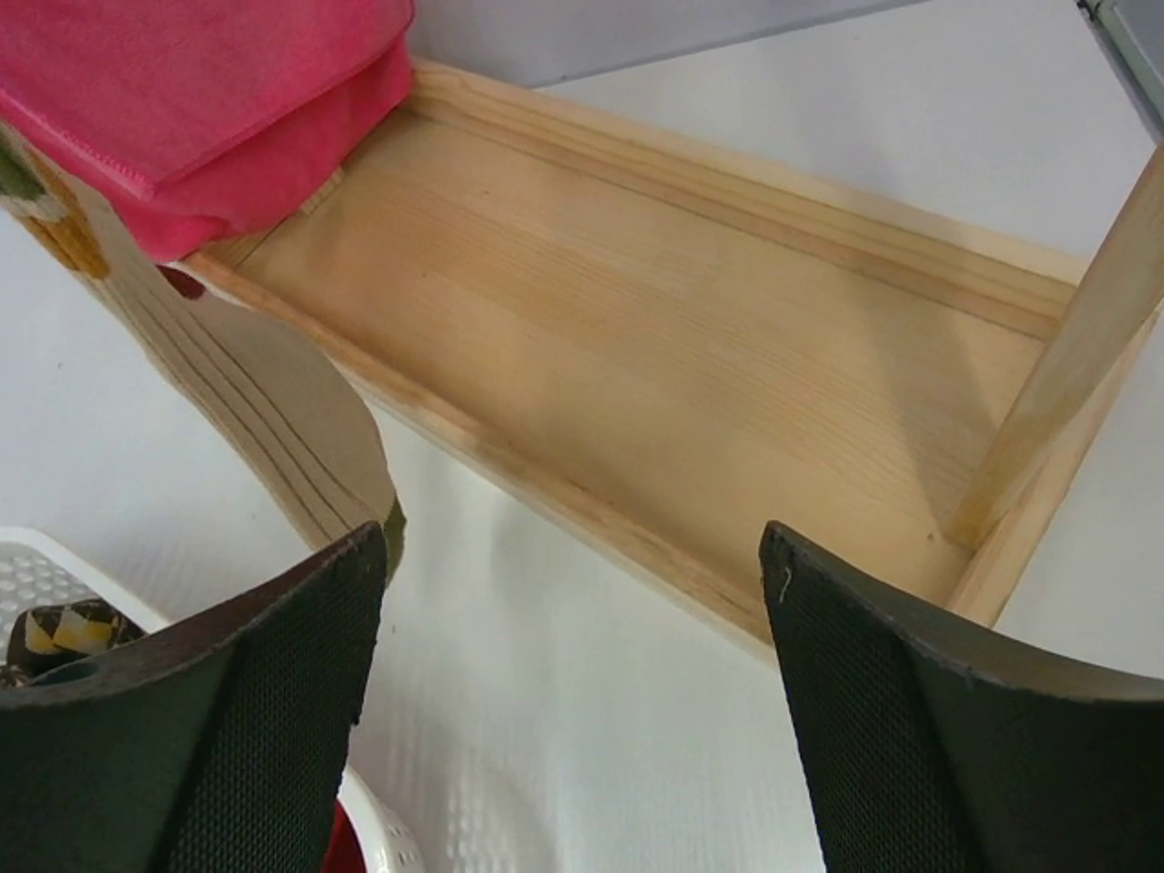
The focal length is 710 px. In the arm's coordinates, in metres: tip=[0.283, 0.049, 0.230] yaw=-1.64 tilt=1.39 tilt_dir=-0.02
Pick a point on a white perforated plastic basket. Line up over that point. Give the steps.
White perforated plastic basket: pixel (42, 573)
Where the gripper would land: (688, 703)
Error right in the picture ≈ -0.332 m
Error up in the picture ≈ 0.068 m
Picture right, in the arm's axes = (cos(yaw), sin(yaw)) = (cos(-1.64), sin(-1.64)) = (-0.069, -0.998)
Picture up, in the arm's axes = (-sin(yaw), cos(yaw)) = (0.998, -0.069)
Move = error right × picture right + error up × picture up = -0.332 × (-0.069, -0.998) + 0.068 × (0.998, -0.069) = (0.091, 0.327) m
Goal = tip + move = (0.283, 0.049) + (0.091, 0.327) = (0.374, 0.376) m
Length of the move = √(0.091² + 0.327²) = 0.339 m
Lined up already (within 0.02 m)? 0.339 ≥ 0.02, so no
